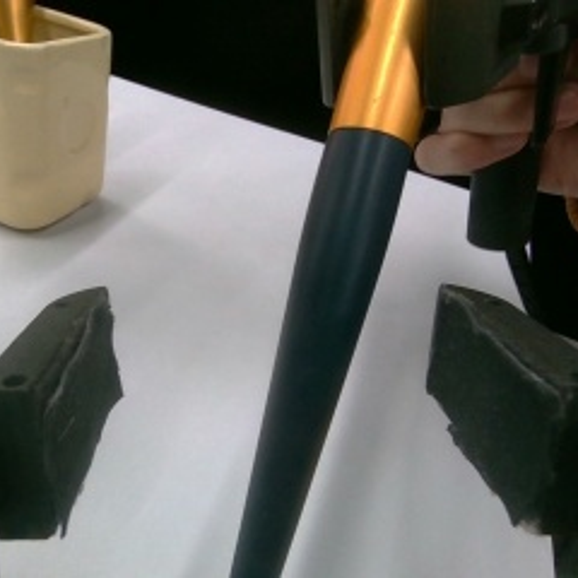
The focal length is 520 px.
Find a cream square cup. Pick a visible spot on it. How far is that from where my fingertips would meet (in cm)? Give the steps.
Where the fingertips would meet: pixel (266, 324), depth ≈ 11.4 cm
Cream square cup: pixel (13, 95), depth ≈ 25.9 cm
Forward = object depth − fingertip depth = 25.9 − 11.4 = 14.5 cm
Right of the fingertips ≈ -11.4 cm
Down from the fingertips ≈ -10.4 cm
Straight-line distance = √(forward² + right² + down²) = √(14.5² + (-11.4)² + (-10.4)²) = 21.2 cm
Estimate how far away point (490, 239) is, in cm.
21.4
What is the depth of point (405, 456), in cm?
23.1
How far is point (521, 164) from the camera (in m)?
0.197
